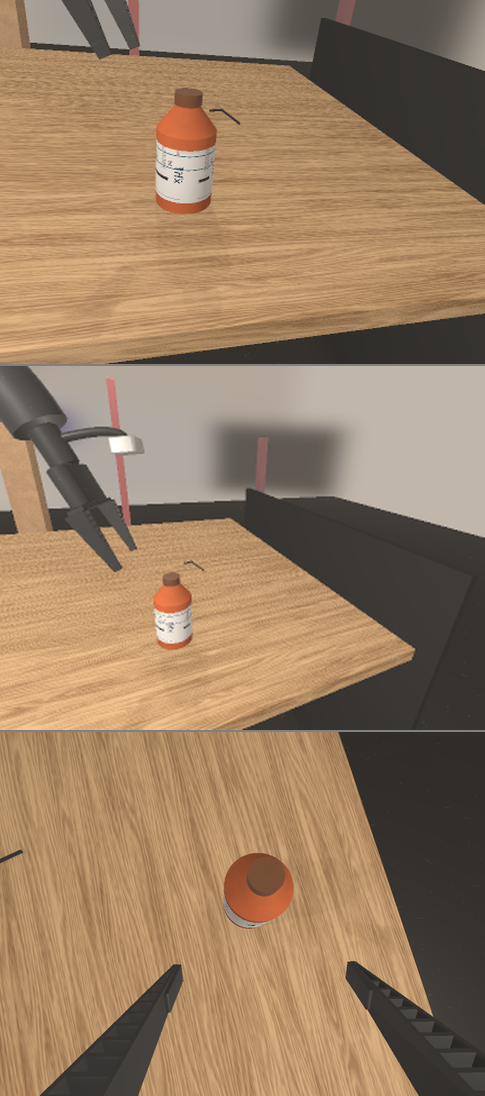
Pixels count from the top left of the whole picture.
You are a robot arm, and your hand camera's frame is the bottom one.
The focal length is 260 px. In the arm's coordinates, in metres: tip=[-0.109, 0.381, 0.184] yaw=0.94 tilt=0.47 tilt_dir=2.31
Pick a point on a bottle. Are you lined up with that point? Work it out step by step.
Bottle: pixel (257, 890)
Spot straight below the gripper: (242, 959)
Offset right in the picture ≈ 0.002 m
Offset up in the picture ≈ 0.060 m
Picture right, in the arm's axes = (cos(yaw), sin(yaw)) = (cos(0.94), sin(0.94)) = (0.590, 0.808)
Picture up, in the arm's axes = (-sin(yaw), cos(yaw)) = (-0.808, 0.590)
Move = offset right × picture right + offset up × picture up = 0.002 × (0.590, 0.808) + 0.060 × (-0.808, 0.590) = (-0.047, 0.037) m
Target = tip + move = (-0.109, 0.381) + (-0.047, 0.037) = (-0.156, 0.418) m
Length of the move = √((-0.047)² + 0.037²) = 0.060 m
Lined up (within 0.02 m)? 0.060 ≥ 0.02, so no
